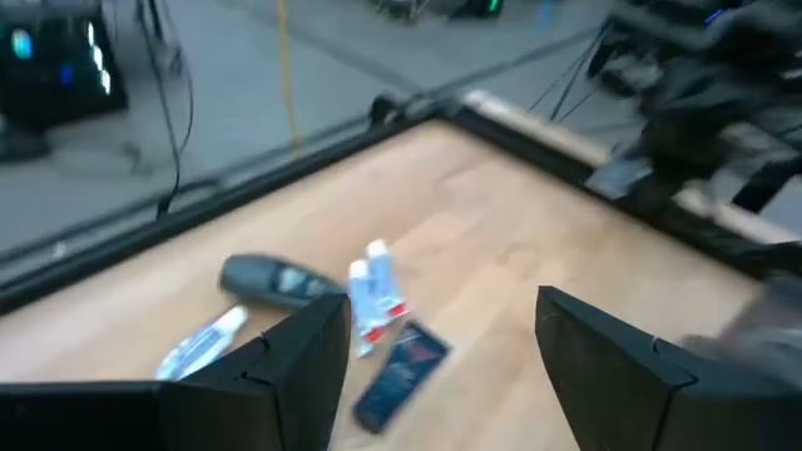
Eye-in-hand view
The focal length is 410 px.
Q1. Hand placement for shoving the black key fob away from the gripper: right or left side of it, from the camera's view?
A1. Right

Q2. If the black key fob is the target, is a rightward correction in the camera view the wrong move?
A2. Yes

